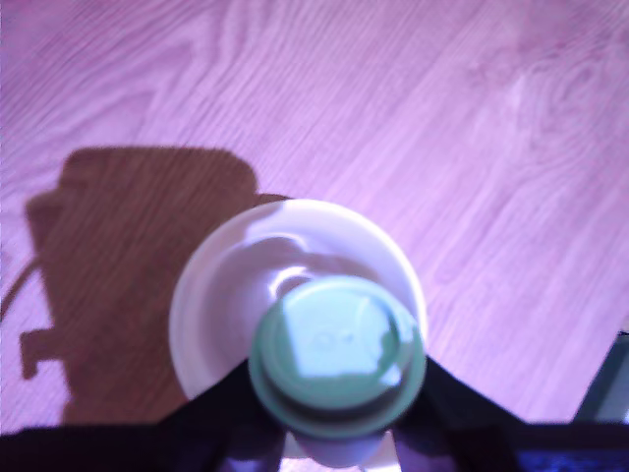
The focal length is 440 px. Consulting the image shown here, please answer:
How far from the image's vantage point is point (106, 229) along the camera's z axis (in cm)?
21.3

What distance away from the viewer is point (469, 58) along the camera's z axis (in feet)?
0.879

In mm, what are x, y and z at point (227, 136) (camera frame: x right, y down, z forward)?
(-47, -54, 233)

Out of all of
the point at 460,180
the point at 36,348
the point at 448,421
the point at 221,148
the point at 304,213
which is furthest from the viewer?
the point at 460,180

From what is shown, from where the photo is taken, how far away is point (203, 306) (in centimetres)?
15.2

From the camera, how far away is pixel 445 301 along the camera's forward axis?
0.235m

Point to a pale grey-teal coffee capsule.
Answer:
(338, 353)

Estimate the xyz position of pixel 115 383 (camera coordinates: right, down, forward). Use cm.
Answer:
(-9.1, 6.5, 20.1)

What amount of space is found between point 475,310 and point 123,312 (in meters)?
0.177

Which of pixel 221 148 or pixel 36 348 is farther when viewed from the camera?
pixel 221 148

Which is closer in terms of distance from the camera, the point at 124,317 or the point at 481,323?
the point at 124,317

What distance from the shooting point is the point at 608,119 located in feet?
0.908

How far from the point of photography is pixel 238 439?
76 mm

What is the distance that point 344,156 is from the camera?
0.793 ft

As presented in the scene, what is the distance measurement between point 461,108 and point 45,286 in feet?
0.778

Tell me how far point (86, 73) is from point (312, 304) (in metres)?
0.205

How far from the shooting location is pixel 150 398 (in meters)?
0.202

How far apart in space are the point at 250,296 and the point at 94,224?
0.082 m
